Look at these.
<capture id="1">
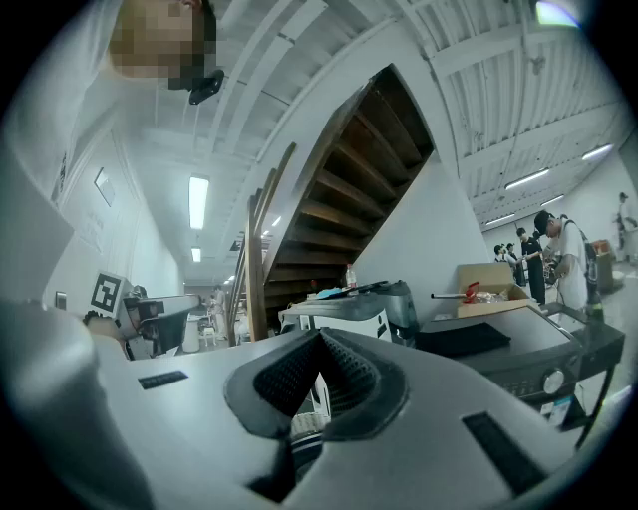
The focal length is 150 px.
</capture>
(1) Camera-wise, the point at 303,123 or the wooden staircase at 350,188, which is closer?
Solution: The point at 303,123 sits closer.
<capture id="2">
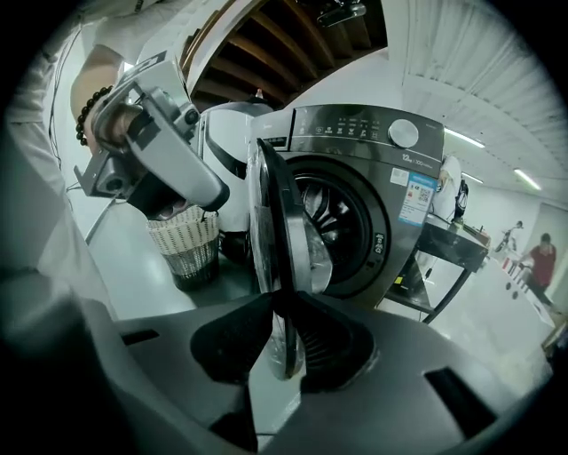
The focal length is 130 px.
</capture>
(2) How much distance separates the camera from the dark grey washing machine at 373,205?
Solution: That's 0.29 m.
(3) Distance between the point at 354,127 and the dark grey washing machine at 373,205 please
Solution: It comes to 0.19 m.
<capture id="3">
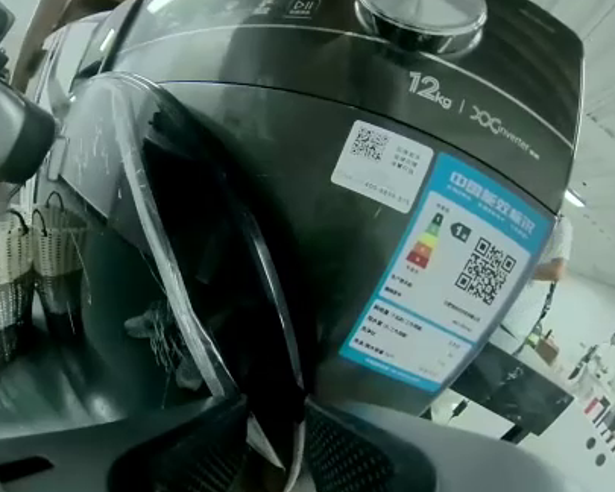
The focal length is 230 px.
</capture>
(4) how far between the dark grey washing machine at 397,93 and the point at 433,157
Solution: Approximately 0.04 m.
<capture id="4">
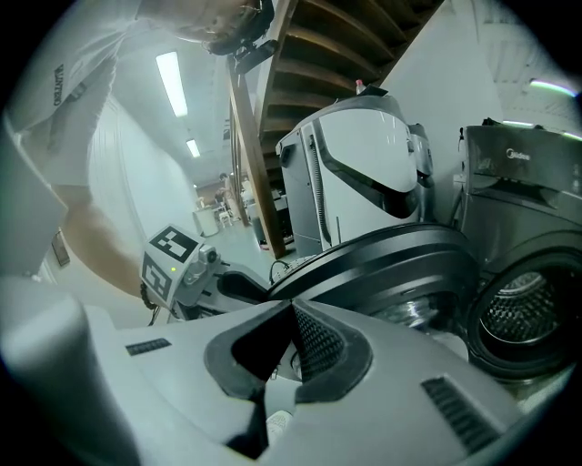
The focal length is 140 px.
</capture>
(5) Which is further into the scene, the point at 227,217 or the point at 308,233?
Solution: Probably the point at 227,217.
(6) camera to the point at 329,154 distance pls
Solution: It's 0.50 m away.
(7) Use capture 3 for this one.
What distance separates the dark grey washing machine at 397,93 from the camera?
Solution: 0.10 m or so.
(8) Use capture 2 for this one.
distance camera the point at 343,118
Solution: It's about 0.26 m away.
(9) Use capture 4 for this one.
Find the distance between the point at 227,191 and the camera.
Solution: It's about 3.61 m away.
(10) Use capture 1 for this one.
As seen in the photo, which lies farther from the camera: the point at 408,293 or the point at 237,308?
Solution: The point at 237,308 is the more distant one.
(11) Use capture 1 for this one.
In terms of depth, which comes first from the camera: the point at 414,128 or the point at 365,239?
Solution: The point at 414,128 is closest.
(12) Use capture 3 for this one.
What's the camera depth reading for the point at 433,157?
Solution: I'd estimate 0.10 m.
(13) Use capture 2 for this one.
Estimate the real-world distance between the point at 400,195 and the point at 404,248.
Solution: Approximately 0.13 m.
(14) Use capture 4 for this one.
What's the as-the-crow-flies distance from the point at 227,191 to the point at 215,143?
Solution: Straight line: 1.37 m.
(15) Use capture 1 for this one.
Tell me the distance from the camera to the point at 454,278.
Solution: I'd say 1.30 m.
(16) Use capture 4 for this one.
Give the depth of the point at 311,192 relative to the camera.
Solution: The depth is 0.65 m.
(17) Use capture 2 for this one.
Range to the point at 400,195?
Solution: 0.24 m.
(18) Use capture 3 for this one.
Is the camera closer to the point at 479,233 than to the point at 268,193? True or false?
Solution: true
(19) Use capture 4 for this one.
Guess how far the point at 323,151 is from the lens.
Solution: The point at 323,151 sits about 0.51 m away.
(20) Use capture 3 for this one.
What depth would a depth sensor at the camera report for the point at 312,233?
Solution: I'd estimate 0.12 m.
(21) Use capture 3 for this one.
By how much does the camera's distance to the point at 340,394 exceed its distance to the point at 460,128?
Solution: Around 0.03 m deeper.
